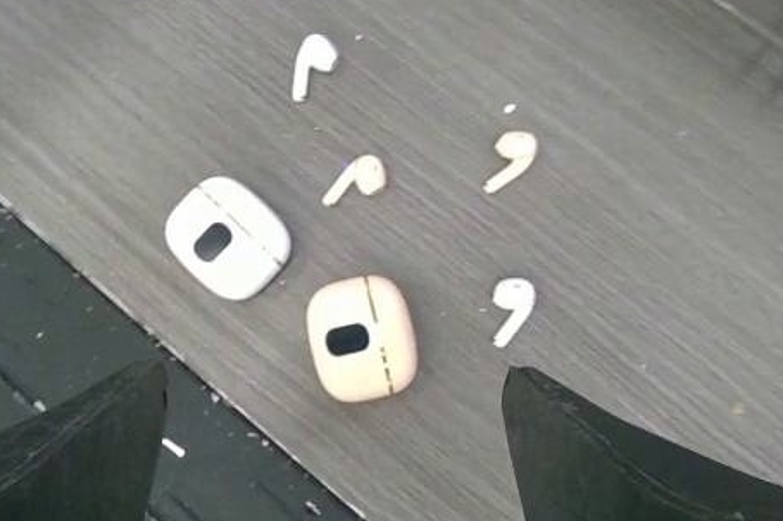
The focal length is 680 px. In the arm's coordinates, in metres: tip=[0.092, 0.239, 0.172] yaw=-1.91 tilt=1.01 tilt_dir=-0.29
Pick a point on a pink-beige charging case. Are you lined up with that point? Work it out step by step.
Pink-beige charging case: at (359, 337)
Where the gripper would land if lowered vertically: (360, 391)
Error right in the picture ≈ -0.001 m
Error up in the picture ≈ 0.023 m
Picture right, in the arm's axes = (cos(yaw), sin(yaw)) = (cos(-1.91), sin(-1.91)) = (-0.333, -0.943)
Picture up, in the arm's axes = (-sin(yaw), cos(yaw)) = (0.943, -0.333)
Move = error right · picture right + error up · picture up = -0.001 · (-0.333, -0.943) + 0.023 · (0.943, -0.333) = (0.022, -0.007) m
Goal = tip + move = (0.092, 0.239) + (0.022, -0.007) = (0.114, 0.232) m
Length of the move = √(0.022² + (-0.007)²) = 0.023 m
Lined up (within 0.02 m)? 0.023 ≥ 0.02, so no
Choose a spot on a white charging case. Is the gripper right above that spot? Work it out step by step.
White charging case: at (230, 237)
Where the gripper would land if lowered vertically: (360, 391)
Error right in the picture ≈ -0.056 m
Error up in the picture ≈ 0.066 m
Picture right, in the arm's axes = (cos(yaw), sin(yaw)) = (cos(-1.91), sin(-1.91)) = (-0.333, -0.943)
Picture up, in the arm's axes = (-sin(yaw), cos(yaw)) = (0.943, -0.333)
Move = error right · picture right + error up · picture up = -0.056 · (-0.333, -0.943) + 0.066 · (0.943, -0.333) = (0.081, 0.031) m
Goal = tip + move = (0.092, 0.239) + (0.081, 0.031) = (0.173, 0.270) m
Length of the move = √(0.081² + 0.031²) = 0.087 m
Lined up (within 0.02 m)? 0.087 ≥ 0.02, so no
